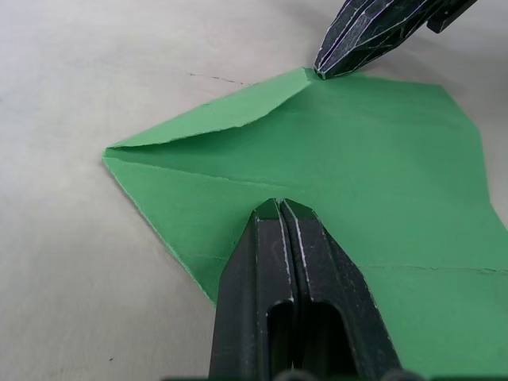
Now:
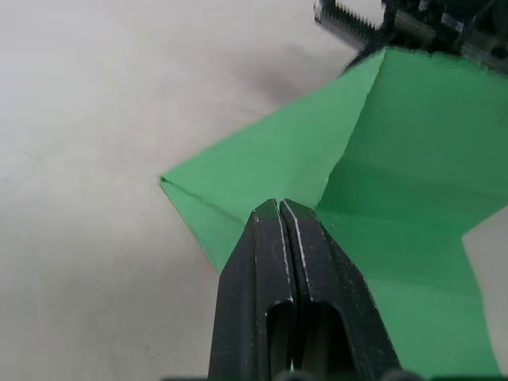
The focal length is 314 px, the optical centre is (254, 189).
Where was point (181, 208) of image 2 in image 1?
[130, 197]
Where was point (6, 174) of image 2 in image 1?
out of view
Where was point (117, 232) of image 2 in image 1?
[43, 230]
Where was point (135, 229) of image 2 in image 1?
[69, 226]
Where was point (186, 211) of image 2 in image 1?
[136, 201]
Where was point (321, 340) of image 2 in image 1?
on the gripper
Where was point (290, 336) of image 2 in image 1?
on the gripper
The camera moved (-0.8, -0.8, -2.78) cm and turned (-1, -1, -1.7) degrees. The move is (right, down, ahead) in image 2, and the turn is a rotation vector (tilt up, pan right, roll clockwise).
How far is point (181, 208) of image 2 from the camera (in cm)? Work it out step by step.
Same point in image 1: (130, 197)
Lens distortion: small
Corrected for the turn = (130, 197) rotated by (1, 1, 1.7) degrees = (136, 188)
Shift in x = 136 − 181 = -45 px
Pixels from centre = 136 − 254 = -118 px
Depth = (focal length × move right − pixels from centre × move ahead) / shift = (314 × (-0.8) − (-118) × (-2.78)) / (-45) = (-251.2 − 328.04) / (-45) = -579.24 / (-45) = 12.9 cm
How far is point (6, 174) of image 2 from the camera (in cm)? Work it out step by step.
Same point in image 1: out of view, so can't triangulate
Estimated depth ≈ 12.2 cm
